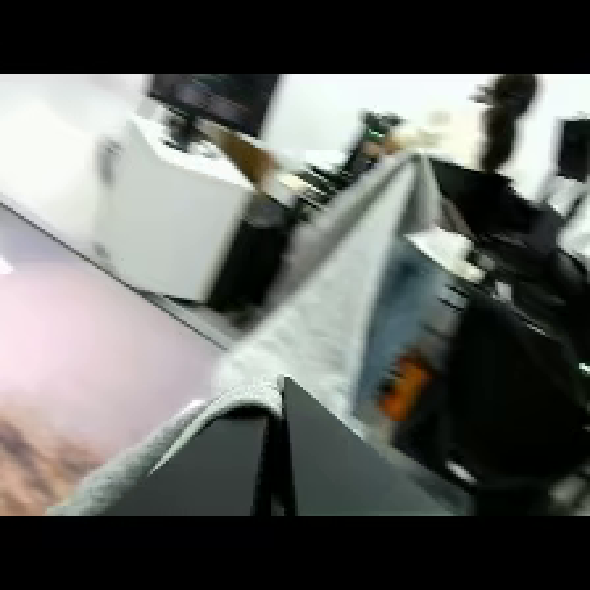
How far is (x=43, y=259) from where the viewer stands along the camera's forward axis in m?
1.241

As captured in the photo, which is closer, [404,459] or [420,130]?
[404,459]

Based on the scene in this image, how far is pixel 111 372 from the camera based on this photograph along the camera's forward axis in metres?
1.062

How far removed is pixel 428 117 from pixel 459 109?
16.0 centimetres

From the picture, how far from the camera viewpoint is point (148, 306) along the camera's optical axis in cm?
129.6

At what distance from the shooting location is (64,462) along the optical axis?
2.806 feet

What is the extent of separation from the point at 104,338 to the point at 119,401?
16.2 centimetres

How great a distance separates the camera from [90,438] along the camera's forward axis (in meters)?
0.915

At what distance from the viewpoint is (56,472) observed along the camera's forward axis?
0.834 metres

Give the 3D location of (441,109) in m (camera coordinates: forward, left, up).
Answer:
(2.356, -0.618, 0.731)

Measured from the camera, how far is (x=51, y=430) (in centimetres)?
89.0

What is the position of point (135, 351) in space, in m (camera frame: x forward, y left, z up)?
(1.144, 0.252, -0.084)

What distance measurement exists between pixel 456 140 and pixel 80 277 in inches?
60.25

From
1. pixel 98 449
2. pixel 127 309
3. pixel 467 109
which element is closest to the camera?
pixel 98 449

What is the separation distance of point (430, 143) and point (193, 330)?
1.456 meters

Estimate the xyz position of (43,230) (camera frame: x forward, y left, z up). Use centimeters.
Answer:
(133.7, 48.9, 15.8)

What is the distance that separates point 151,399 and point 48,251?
425mm

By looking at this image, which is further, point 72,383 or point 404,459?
point 404,459

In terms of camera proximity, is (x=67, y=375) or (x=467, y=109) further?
(x=467, y=109)

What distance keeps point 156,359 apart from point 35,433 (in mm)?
316

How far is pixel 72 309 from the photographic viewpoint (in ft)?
3.780

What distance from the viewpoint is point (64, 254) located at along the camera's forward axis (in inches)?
51.09

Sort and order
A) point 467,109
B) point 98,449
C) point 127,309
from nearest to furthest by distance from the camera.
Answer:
point 98,449 → point 127,309 → point 467,109
